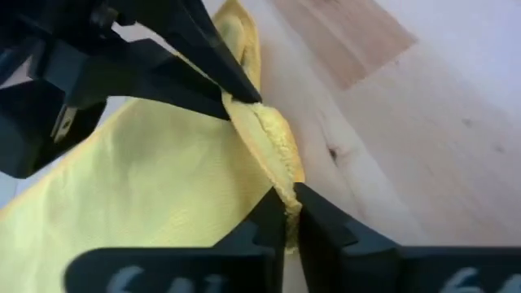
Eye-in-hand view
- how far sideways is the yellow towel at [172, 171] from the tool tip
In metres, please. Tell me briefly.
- Maybe 0.063 meters to the left.
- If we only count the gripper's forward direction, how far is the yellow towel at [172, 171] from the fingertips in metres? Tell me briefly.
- 0.043 meters or so.
